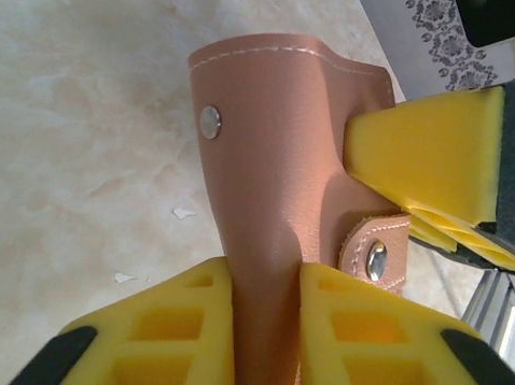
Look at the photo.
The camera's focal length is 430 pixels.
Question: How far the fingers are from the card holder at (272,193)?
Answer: 1.0 in

